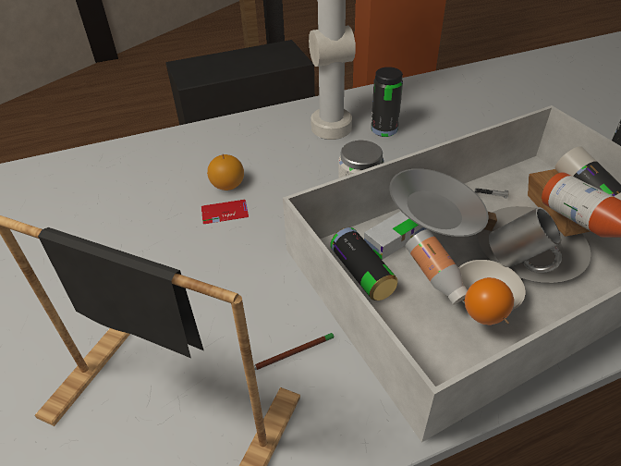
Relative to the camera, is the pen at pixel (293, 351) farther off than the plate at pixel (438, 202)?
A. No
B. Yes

A

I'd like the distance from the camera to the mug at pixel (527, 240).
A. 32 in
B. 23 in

A

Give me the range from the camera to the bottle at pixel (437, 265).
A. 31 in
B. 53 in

A

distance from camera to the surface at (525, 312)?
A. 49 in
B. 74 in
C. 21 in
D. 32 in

D

